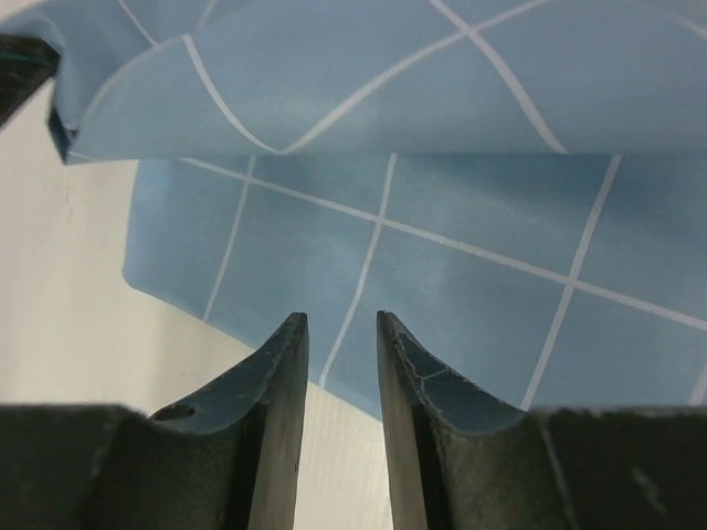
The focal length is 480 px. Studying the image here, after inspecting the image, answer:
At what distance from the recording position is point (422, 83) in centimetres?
14.9

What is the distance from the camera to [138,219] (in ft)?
0.98

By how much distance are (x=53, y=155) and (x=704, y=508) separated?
420 mm

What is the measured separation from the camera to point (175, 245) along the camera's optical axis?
11.13 inches

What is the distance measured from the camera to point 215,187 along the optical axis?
0.27 meters

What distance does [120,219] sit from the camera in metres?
0.31

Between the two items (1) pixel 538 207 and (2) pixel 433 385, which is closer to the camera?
(2) pixel 433 385

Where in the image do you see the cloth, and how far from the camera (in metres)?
(455, 254), 0.196 metres

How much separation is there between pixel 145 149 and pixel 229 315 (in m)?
0.10

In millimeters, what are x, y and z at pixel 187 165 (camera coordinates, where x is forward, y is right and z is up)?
(278, -98, 59)

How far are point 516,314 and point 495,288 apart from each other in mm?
12

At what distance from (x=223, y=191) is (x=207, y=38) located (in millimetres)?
101

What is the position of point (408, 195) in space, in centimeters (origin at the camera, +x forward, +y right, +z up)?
(20.6, 2.3, 3.0)

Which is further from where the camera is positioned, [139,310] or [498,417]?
[139,310]

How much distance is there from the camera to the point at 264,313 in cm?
24.7

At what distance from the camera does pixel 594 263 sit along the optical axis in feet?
0.56

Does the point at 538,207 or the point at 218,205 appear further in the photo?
the point at 218,205

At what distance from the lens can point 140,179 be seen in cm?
29.9
